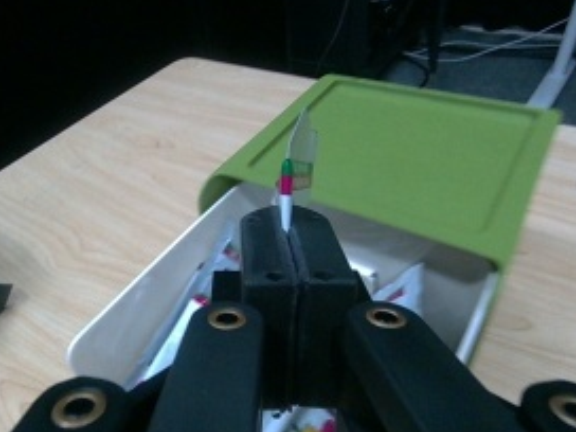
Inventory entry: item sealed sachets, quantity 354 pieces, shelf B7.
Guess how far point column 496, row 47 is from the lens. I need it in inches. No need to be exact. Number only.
78
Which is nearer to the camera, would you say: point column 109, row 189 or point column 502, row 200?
point column 502, row 200
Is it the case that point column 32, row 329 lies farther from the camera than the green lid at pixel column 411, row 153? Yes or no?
Yes
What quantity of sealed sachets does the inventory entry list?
The entry lists 354 pieces.
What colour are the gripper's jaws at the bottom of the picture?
Black
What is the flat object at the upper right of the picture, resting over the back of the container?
It is a green lid.
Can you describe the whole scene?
A black robotic gripper holds a small, thin packet with a clear edge and green, pink and white parts above an open white container. The container sits on a light wood-grain table with its green lid partly covering it, and more small packets lie inside. The background is dark, with some cables visible at the upper right.
